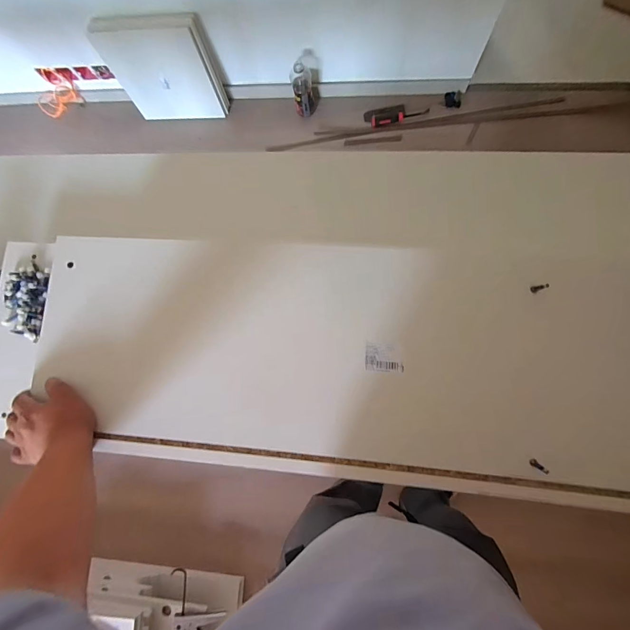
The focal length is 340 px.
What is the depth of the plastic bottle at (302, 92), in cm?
149.5
